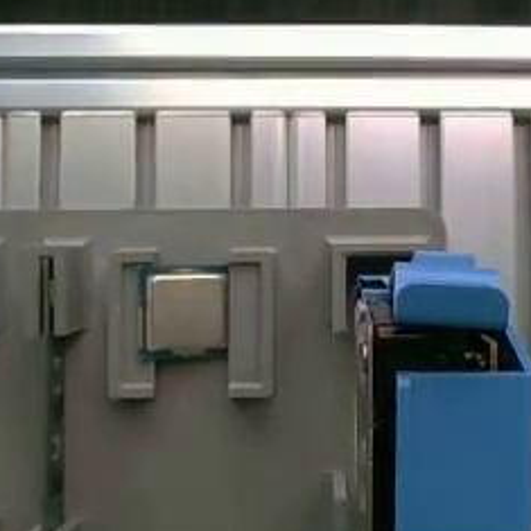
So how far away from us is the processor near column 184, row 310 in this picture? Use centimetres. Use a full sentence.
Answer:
From the lens, the processor near column 184, row 310 is about 35.3 centimetres away.
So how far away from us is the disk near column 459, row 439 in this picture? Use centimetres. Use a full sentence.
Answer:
From the lens, the disk near column 459, row 439 is about 12.1 centimetres away.
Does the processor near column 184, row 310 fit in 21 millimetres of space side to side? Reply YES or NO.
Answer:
NO.
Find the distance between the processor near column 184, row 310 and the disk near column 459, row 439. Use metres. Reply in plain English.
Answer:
Straight-line distance, the processor near column 184, row 310 to the disk near column 459, row 439: 0.248 metres.
